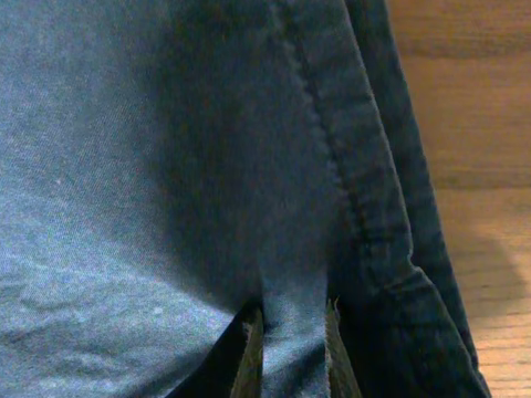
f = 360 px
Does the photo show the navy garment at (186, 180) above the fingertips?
Yes

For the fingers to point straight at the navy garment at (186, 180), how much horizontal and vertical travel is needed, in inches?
Left by 1.0 inches; up by 1.6 inches

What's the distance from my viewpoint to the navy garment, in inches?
3.3 inches

